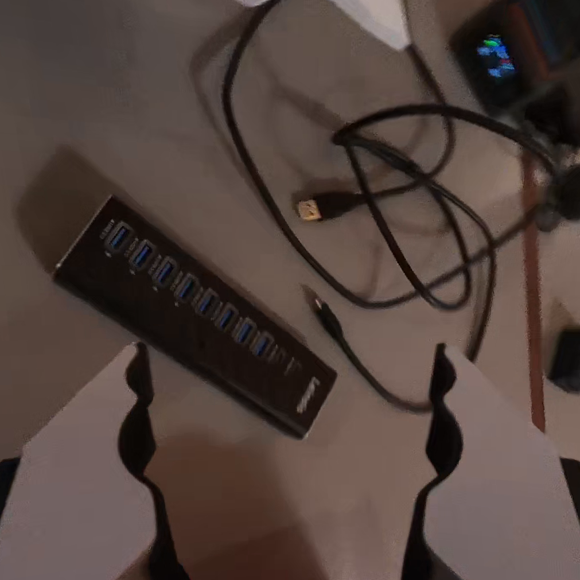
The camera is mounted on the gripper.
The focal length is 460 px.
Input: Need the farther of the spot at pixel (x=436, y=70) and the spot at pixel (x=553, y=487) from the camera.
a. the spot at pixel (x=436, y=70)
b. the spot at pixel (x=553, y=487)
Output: a. the spot at pixel (x=436, y=70)
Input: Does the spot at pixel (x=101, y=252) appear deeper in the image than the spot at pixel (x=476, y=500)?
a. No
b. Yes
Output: b. Yes
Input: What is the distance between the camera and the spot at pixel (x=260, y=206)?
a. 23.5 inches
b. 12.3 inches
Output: b. 12.3 inches
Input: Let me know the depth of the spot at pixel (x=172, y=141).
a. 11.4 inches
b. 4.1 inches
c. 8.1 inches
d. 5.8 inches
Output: a. 11.4 inches
